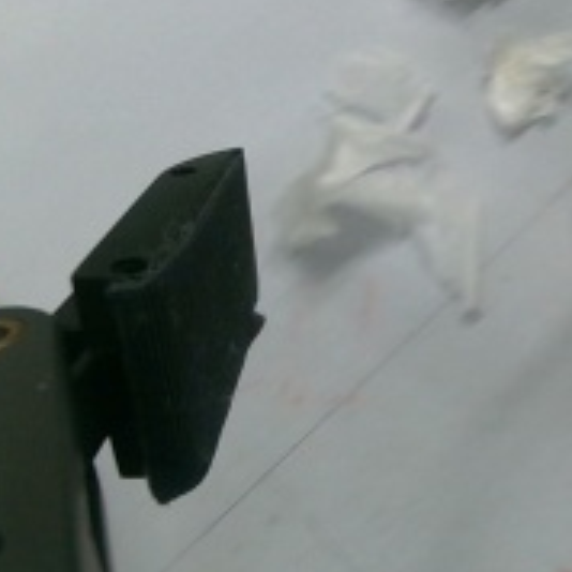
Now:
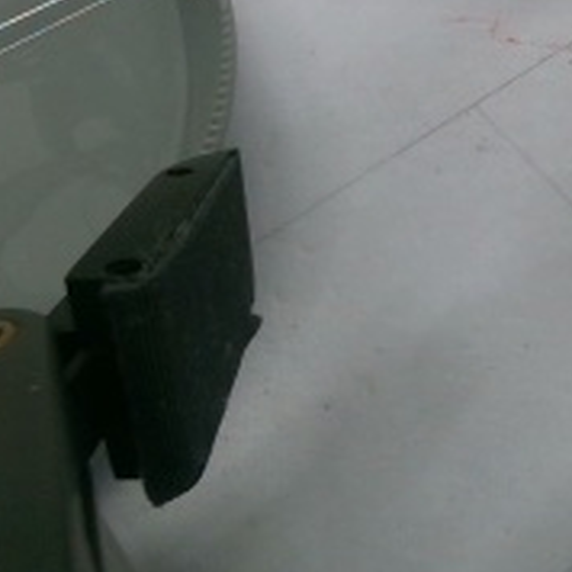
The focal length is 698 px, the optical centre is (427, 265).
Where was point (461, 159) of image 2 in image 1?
[255, 533]
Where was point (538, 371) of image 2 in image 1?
out of view
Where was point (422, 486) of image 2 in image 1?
out of view
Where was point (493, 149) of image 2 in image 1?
[282, 519]
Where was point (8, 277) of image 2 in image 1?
out of view
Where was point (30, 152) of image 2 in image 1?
out of view
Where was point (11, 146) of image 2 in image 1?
out of view
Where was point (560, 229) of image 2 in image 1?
out of view
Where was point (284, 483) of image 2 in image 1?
out of view
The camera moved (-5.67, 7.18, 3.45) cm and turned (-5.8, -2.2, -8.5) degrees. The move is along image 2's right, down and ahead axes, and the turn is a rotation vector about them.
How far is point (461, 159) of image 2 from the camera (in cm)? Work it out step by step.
Match in image 1: (255, 533)
Lens distortion: small
Without the rotation = (255, 533) rotated by (5.8, 2.2, 8.5) degrees = (257, 428)
Shift in y = 428 - 159 = 269 px
Pixels from centre = 428 - 265 = 163 px
Depth = (focal length · move down - pixels from centre · move ahead) / shift = (698 · 7.18 - 163 · 3.45) / 269 = (5011.64 - 562.35) / 269 = 4449.29 / 269 = 16.5 cm
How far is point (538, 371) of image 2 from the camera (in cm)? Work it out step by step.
Match in image 1: out of view, so can't triangulate
Estimated depth ≈ 14.1 cm
